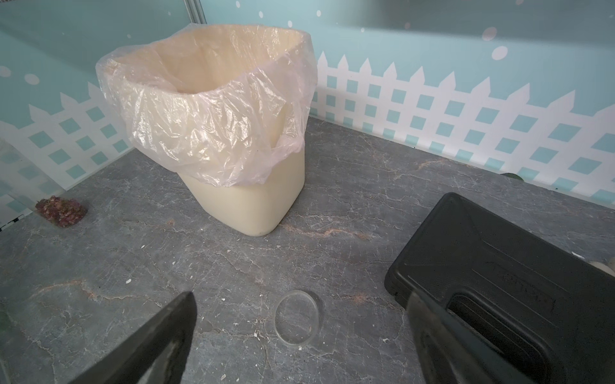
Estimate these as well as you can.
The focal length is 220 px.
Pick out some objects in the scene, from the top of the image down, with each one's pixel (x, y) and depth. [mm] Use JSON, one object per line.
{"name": "clear plastic bag", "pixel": [217, 105], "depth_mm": 186}
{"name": "black plastic tool case", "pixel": [550, 313], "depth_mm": 240}

